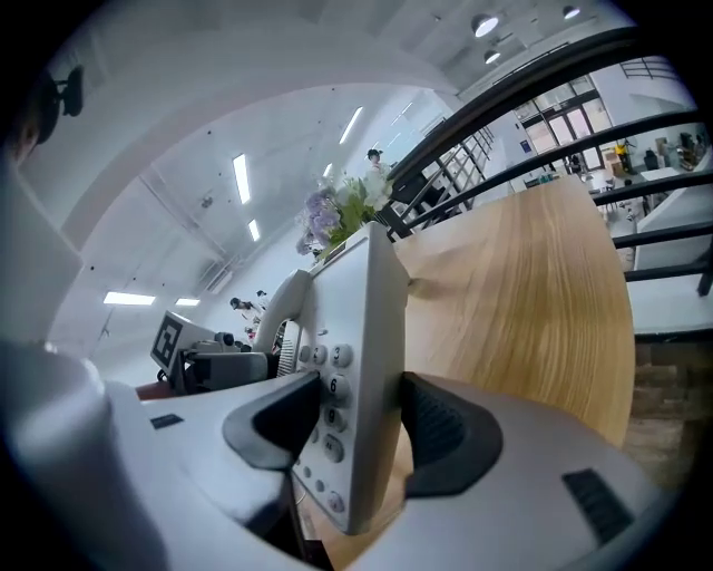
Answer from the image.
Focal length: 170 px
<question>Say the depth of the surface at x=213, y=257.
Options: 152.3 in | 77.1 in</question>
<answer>152.3 in</answer>
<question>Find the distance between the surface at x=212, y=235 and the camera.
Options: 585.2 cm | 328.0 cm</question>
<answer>328.0 cm</answer>
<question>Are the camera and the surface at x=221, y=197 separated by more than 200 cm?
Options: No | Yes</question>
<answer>Yes</answer>
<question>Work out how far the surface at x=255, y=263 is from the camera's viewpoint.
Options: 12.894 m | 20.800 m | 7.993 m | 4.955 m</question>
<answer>4.955 m</answer>
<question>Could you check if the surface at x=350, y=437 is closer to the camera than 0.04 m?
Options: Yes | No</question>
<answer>No</answer>
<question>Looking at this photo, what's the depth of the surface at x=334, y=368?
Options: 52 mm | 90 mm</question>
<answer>90 mm</answer>
